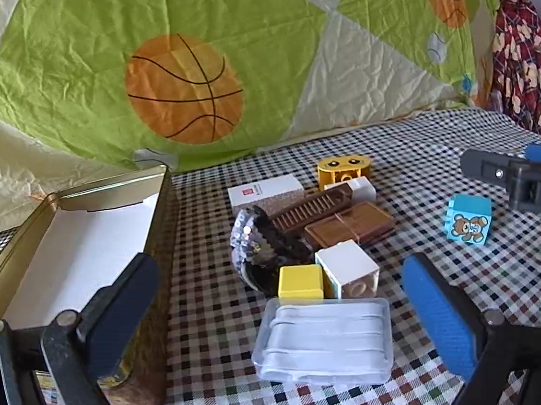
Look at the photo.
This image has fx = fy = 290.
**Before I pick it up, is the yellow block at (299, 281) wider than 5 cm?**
No

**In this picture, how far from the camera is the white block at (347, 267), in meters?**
0.188 m

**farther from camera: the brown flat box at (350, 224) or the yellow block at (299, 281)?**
The brown flat box

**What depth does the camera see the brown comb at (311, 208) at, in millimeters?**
272 mm

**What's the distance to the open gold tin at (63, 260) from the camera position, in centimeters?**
25.7 cm

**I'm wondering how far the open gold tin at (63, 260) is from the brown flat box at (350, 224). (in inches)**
12.4 in

